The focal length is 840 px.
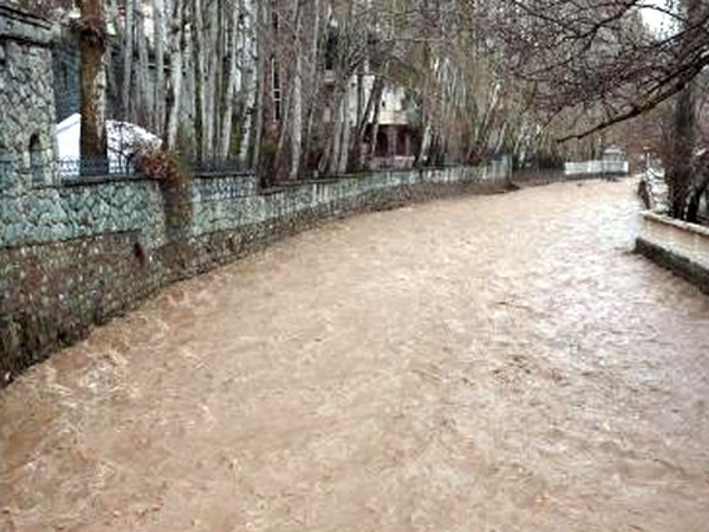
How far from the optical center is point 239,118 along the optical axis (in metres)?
22.2

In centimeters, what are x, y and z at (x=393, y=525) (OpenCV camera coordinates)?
(29, 192, 625)

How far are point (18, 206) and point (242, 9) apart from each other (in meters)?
12.2

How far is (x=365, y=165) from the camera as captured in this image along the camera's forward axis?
109 ft

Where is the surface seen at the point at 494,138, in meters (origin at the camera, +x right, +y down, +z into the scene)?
(8.52, -7.78, 51.85)

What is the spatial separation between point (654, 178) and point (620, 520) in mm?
34963

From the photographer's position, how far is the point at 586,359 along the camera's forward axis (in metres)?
11.2

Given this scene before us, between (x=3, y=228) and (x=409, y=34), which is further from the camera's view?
(x=409, y=34)

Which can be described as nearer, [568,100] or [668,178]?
[568,100]

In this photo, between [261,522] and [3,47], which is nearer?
[261,522]

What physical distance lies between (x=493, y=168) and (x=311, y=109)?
2806 cm

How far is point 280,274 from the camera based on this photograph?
671 inches

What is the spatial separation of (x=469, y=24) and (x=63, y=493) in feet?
43.5

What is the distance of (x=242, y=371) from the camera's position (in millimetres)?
10054

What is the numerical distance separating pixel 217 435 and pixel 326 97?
22.5 metres

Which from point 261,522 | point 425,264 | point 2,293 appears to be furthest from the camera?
point 425,264

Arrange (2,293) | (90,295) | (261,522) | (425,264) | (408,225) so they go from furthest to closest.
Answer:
1. (408,225)
2. (425,264)
3. (90,295)
4. (2,293)
5. (261,522)

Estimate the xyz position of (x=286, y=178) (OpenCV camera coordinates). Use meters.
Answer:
(-1.94, -2.49, 23.90)

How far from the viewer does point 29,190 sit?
9.32m

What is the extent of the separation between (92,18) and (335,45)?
57.9ft

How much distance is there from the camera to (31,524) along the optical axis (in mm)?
6063

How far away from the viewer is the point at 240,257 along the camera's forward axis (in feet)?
61.4

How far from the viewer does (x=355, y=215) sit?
98.2 ft
